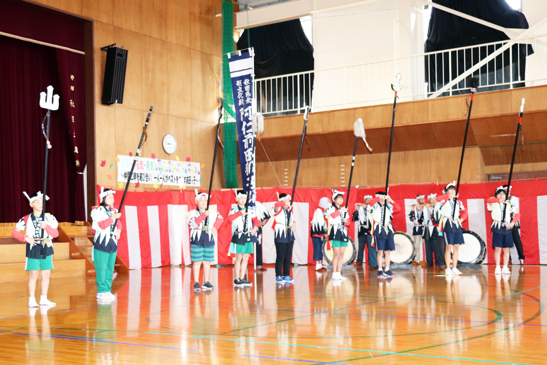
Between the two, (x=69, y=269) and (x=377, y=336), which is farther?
(x=69, y=269)

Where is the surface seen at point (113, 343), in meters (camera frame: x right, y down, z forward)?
(-1.24, 1.25, 4.30)

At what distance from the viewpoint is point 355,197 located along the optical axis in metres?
12.7

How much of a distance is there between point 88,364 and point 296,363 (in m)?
1.37

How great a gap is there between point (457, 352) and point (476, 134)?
998cm

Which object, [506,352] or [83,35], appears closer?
[506,352]

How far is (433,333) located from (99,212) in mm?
4633

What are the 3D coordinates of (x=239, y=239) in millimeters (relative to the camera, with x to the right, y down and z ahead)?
(-498, 842, 8172)

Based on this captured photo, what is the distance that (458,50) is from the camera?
13.5 meters

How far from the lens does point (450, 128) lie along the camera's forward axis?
42.2ft

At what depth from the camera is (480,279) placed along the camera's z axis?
8.69m

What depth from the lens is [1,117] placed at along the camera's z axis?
11375 mm

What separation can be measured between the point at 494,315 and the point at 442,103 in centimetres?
816

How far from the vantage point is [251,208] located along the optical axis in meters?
8.40

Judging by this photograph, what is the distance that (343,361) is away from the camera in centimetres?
354

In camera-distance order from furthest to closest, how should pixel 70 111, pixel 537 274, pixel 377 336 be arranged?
1. pixel 70 111
2. pixel 537 274
3. pixel 377 336

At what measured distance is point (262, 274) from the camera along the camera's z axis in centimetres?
1072

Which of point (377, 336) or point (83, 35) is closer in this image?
point (377, 336)

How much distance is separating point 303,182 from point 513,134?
5.59 meters

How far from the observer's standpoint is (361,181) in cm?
1479

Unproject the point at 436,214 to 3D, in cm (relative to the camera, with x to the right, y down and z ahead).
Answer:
(302, 59, 1023)

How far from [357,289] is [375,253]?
161 inches

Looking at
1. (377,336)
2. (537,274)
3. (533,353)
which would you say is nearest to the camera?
(533,353)
